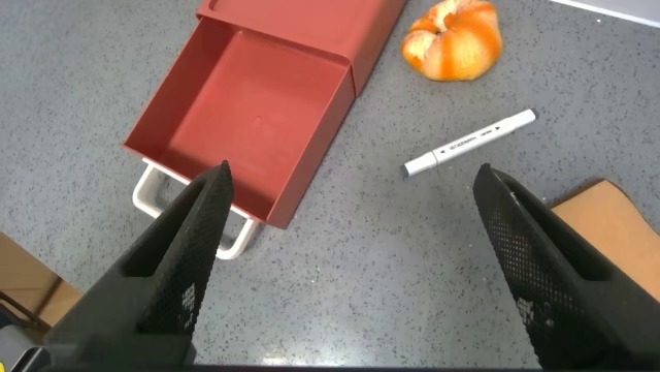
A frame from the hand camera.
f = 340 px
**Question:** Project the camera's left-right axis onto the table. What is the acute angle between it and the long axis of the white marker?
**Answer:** Roughly 22°.

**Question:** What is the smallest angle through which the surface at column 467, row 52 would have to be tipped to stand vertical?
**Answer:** Roughly 57°.

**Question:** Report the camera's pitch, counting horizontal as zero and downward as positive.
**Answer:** Roughly 70°.

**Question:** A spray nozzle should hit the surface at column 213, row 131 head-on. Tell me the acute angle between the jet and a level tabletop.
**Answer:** Roughly 87°.

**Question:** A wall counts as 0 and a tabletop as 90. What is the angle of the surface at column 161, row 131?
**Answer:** Roughly 1°.

